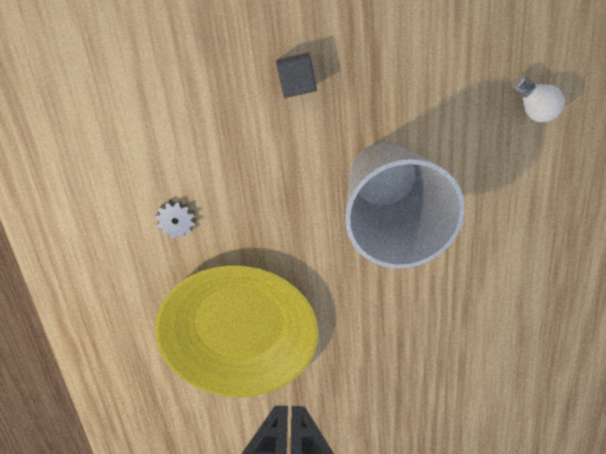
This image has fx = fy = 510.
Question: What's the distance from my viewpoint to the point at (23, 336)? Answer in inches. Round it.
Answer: 55 inches.

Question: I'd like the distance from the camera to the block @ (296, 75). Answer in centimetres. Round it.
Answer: 35 centimetres.

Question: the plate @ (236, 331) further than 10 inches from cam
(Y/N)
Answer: Y.

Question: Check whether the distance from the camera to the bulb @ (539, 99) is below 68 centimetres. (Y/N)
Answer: Y.

